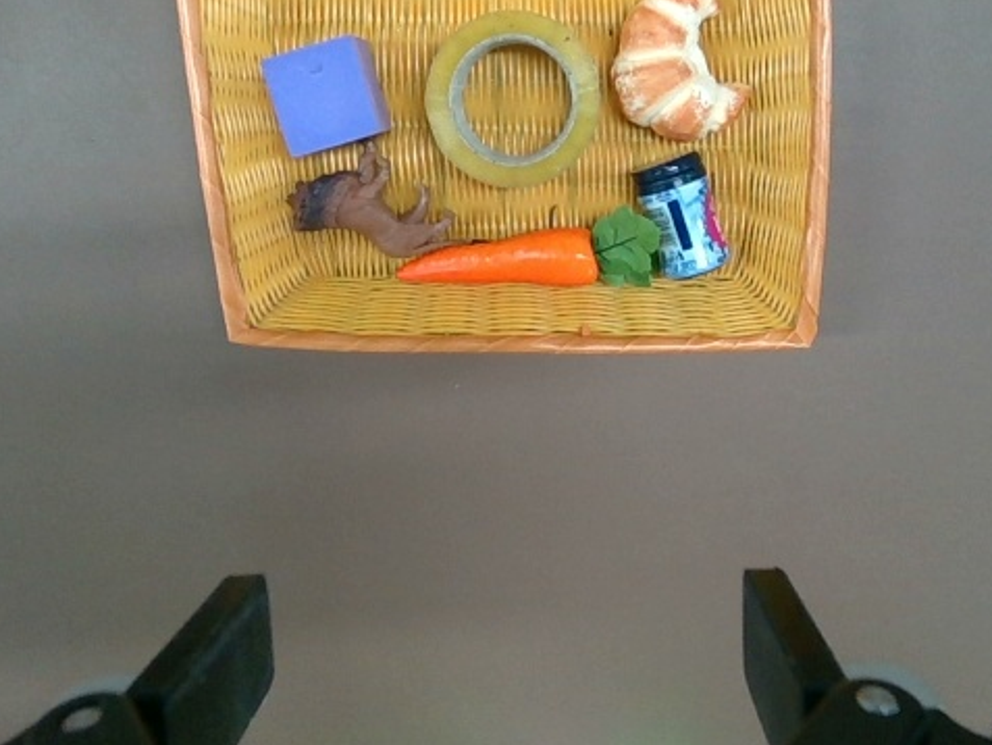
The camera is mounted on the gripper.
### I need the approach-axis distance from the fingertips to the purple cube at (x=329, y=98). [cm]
34.7 centimeters

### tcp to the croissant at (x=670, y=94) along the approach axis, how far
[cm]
36.6 centimeters

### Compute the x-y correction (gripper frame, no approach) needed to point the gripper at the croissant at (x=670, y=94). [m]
0.083 meters to the right, 0.143 meters up

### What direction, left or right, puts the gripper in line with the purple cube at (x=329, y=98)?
Left

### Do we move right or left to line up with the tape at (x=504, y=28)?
Left

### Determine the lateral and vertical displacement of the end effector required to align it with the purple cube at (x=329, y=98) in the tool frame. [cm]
12.8 centimeters to the left, 13.8 centimeters up

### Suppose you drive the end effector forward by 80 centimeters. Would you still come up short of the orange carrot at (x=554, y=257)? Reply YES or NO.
NO

